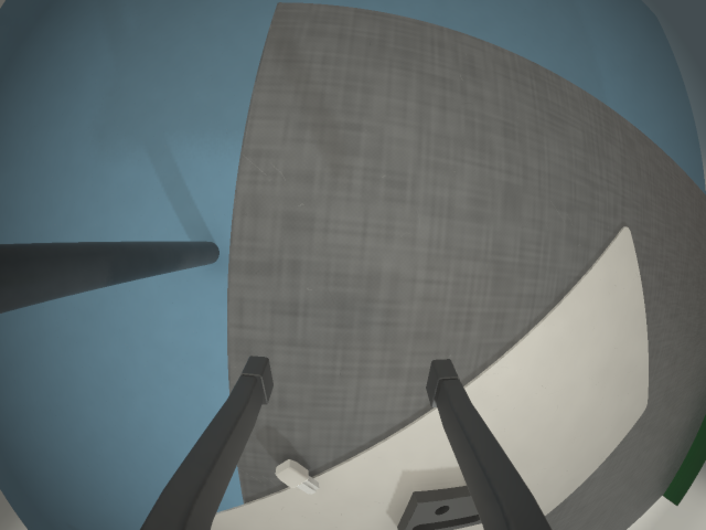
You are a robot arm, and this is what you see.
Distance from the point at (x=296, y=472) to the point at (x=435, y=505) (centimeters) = 12.8
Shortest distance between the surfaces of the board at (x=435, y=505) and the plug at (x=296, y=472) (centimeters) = 8.5
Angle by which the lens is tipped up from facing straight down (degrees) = 8
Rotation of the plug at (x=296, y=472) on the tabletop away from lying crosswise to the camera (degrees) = 50
